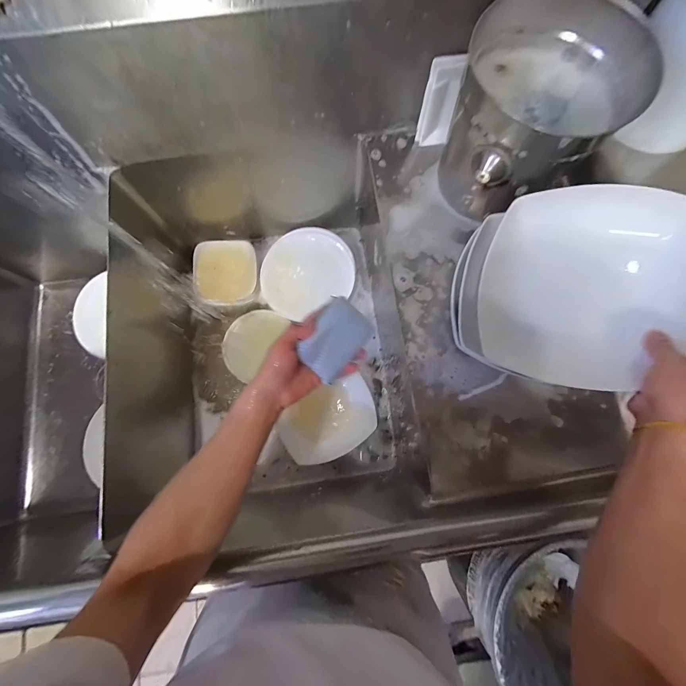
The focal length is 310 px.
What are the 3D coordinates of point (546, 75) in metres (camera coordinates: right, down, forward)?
(0.264, -0.348, 0.401)

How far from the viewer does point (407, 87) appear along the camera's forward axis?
0.50 meters

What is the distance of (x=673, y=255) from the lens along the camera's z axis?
327mm

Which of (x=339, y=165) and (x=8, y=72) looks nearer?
(x=8, y=72)

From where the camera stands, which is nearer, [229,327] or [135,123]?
[135,123]

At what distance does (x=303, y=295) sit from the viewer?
73.4cm

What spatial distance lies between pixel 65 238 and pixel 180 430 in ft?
1.99

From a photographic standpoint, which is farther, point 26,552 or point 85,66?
point 26,552

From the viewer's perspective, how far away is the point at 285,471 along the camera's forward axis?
684mm

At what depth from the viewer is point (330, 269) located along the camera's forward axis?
73.7 cm

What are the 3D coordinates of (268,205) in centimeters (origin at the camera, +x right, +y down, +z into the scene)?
(-17.4, -32.1, 71.8)

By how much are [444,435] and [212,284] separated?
60.8 centimetres

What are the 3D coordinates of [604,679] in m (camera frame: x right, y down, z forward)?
(0.202, 0.260, 0.238)

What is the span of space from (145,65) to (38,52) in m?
0.11

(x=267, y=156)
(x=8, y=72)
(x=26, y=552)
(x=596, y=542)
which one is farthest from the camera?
(x=26, y=552)

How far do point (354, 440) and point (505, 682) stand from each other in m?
0.60

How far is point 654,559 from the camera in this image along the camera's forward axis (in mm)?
254

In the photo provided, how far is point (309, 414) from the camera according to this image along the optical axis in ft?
2.37

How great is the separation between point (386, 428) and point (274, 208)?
1.903 feet

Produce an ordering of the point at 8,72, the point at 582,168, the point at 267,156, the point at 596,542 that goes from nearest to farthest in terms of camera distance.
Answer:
the point at 596,542 → the point at 8,72 → the point at 582,168 → the point at 267,156

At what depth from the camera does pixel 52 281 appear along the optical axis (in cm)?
83.8

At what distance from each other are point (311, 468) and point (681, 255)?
675mm

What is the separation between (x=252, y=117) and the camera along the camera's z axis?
499 millimetres
